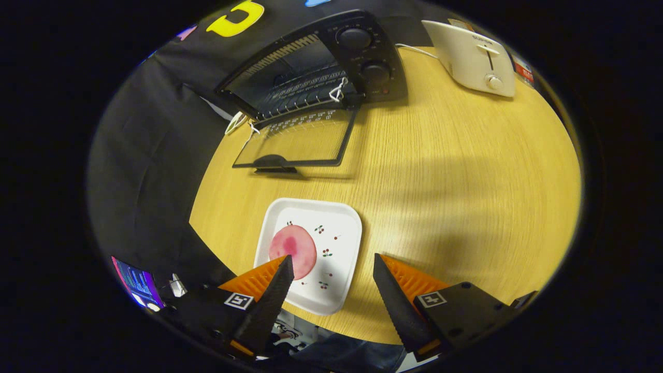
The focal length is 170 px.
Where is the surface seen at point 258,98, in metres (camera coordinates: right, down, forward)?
(-0.183, -0.245, 0.301)

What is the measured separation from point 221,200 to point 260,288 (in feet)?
1.252

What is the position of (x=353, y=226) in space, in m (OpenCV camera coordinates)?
(0.019, 0.047, 0.183)

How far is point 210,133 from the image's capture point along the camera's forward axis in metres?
0.625

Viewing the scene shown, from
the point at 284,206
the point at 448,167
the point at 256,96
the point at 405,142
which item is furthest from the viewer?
the point at 256,96

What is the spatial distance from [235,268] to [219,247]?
8.9cm

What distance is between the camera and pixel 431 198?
15.2cm

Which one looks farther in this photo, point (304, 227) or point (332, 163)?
point (304, 227)

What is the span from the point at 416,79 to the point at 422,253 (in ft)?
1.043

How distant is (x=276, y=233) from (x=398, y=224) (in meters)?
0.163

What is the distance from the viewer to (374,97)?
8.57 inches

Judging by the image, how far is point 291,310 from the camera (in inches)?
6.83

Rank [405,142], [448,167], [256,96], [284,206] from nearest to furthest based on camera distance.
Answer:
[448,167]
[405,142]
[284,206]
[256,96]

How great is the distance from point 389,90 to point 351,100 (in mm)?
60

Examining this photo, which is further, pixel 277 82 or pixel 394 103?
pixel 277 82

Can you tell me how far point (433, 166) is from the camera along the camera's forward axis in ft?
0.529

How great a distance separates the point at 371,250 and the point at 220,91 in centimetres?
40.8

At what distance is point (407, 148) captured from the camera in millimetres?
184

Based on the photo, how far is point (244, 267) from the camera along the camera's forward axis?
239 mm

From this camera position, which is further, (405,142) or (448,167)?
(405,142)

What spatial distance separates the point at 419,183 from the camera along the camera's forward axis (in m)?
0.165

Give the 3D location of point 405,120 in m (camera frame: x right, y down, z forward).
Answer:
(0.095, -0.108, 0.198)

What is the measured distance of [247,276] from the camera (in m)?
0.091
